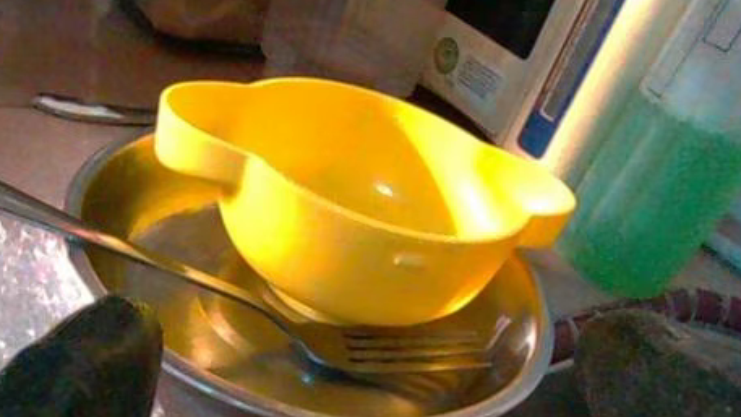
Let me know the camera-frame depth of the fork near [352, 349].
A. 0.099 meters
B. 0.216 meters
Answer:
B.
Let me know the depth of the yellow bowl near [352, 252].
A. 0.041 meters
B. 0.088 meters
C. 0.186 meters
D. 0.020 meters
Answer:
C.
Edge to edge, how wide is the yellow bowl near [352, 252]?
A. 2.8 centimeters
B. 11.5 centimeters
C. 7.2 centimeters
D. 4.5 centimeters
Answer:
B.
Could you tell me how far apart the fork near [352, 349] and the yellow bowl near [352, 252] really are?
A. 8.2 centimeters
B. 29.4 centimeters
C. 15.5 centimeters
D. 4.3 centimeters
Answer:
D.
